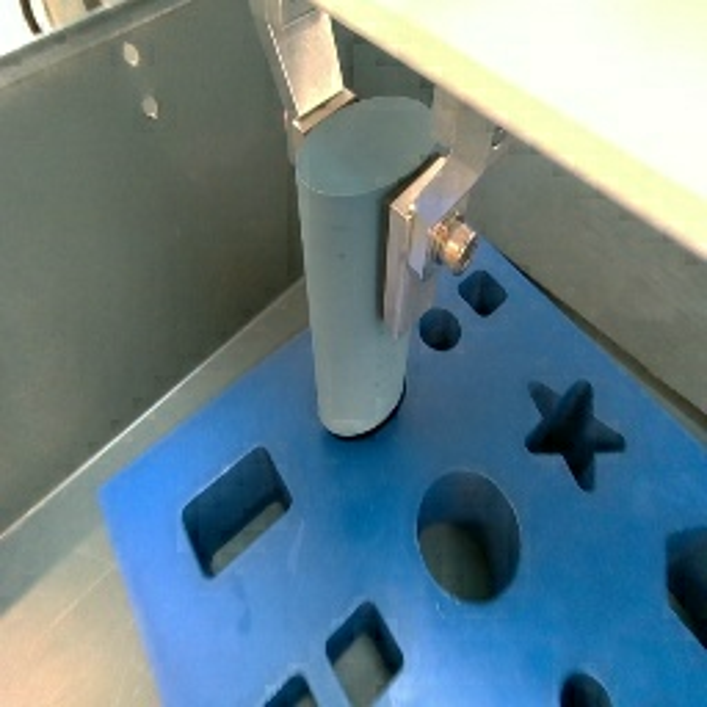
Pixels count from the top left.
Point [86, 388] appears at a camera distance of 0.24 metres.
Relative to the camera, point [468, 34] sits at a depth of 0.07 metres.
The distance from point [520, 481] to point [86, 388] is 0.23 metres.
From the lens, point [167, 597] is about 0.17 metres away.
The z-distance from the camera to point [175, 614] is 0.17 metres.
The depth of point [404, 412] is 0.21 metres.
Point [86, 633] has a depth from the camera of 0.21 metres.
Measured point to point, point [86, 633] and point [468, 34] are 0.25 metres apart.
